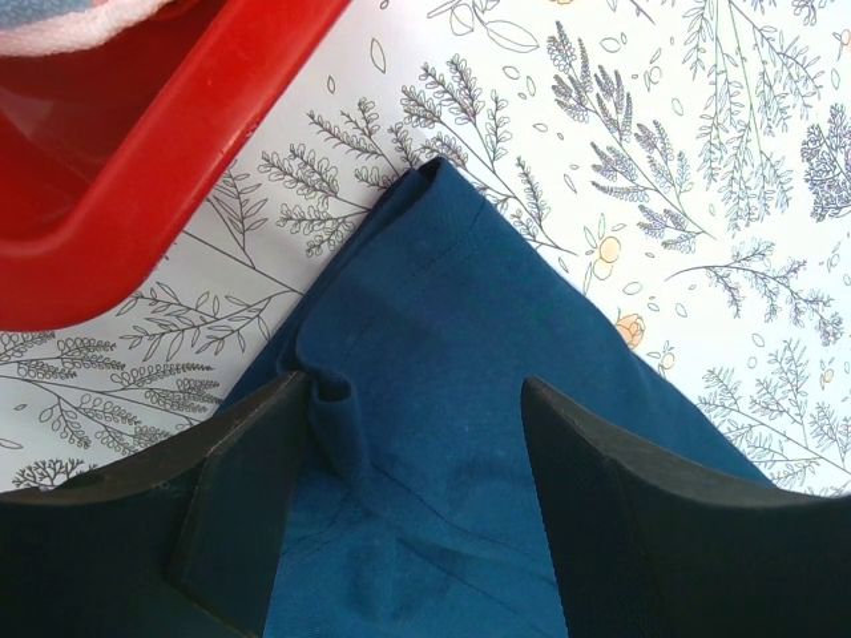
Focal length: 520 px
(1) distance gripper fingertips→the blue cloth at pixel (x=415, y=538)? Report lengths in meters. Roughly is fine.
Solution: ~0.07 m
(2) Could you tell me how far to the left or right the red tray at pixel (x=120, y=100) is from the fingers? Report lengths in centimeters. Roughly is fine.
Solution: Left: 8 cm
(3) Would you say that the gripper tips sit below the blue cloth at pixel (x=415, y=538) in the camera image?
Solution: No
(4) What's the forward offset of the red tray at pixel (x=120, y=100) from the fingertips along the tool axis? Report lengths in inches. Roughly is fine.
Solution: ~2 in
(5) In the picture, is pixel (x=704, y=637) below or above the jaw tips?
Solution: Below
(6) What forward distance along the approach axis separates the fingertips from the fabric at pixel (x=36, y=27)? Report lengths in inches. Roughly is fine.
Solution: ~1 in
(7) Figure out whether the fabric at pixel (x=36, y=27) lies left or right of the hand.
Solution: Left
